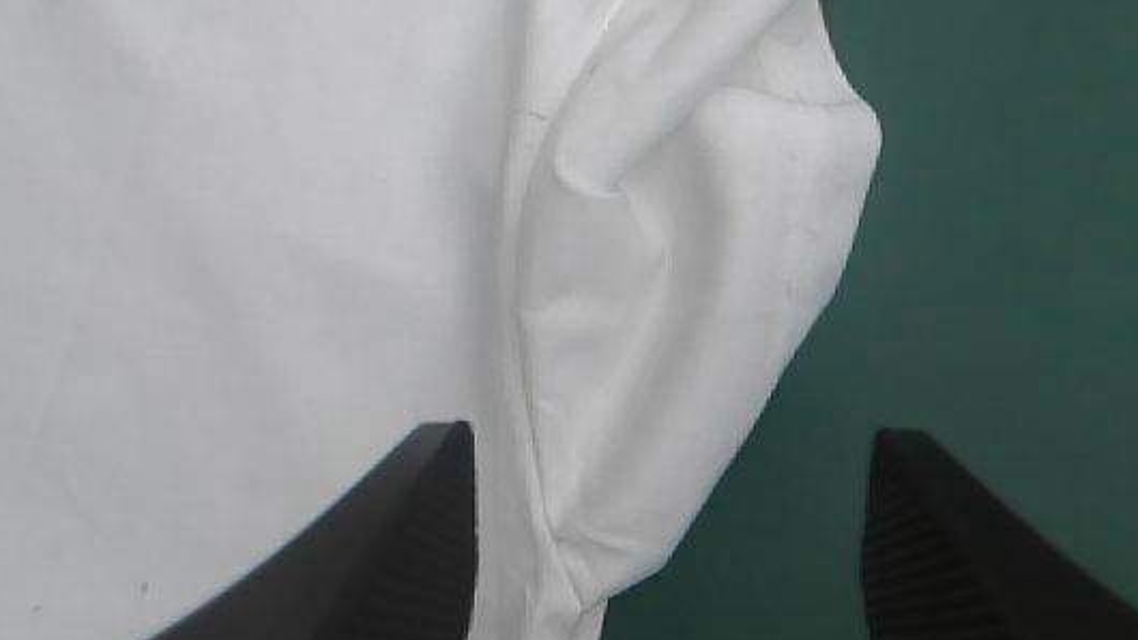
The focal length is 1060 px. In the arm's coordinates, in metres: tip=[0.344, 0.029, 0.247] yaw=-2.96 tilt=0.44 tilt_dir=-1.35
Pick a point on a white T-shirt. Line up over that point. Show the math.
White T-shirt: at (411, 89)
Spot straight below the gripper: (671, 395)
Gap right in the image: about -0.074 m
Gap up in the image: about 0.082 m
Image right, in the arm's axes = (cos(yaw), sin(yaw)) = (cos(-2.96), sin(-2.96)) = (-0.984, -0.181)
Image up, in the arm's axes = (-sin(yaw), cos(yaw)) = (0.181, -0.984)
Move = gap right * image right + gap up * image up = -0.074 * (-0.984, -0.181) + 0.082 * (0.181, -0.984) = (0.088, -0.067) m
New position = tip + move = (0.344, 0.029) + (0.088, -0.067) = (0.432, -0.038) m
Distance to move = sqrt(0.088^2 + (-0.067)^2) = 0.111 m
Lined up to begin with (within 0.02 m)? 0.111 >= 0.02, so no
